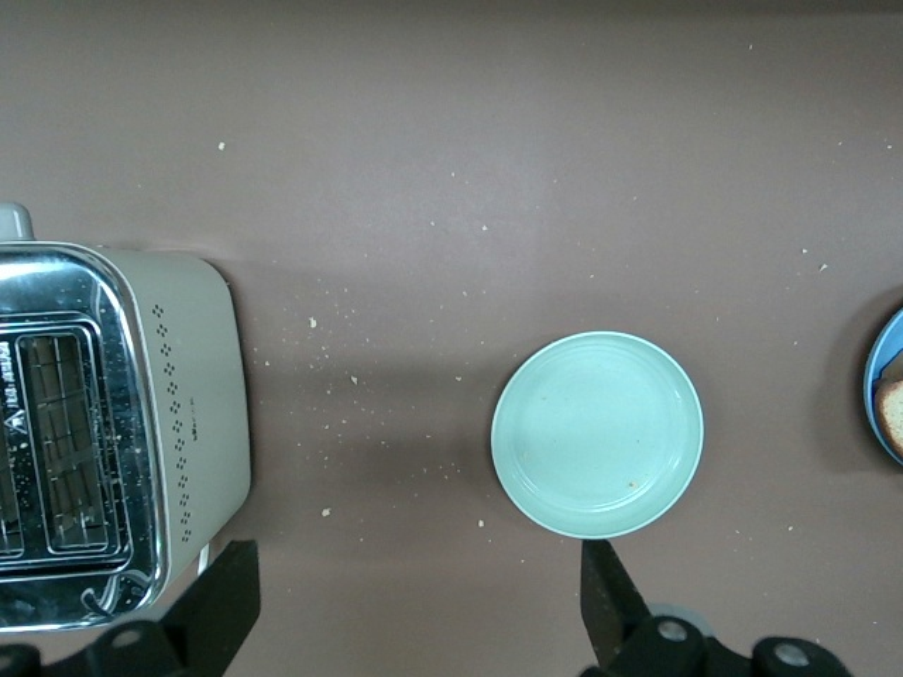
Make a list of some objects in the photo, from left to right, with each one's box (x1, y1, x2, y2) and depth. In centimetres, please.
- white toaster: [0, 203, 250, 632], 33.3 cm
- blue plate: [491, 331, 704, 539], 52.5 cm

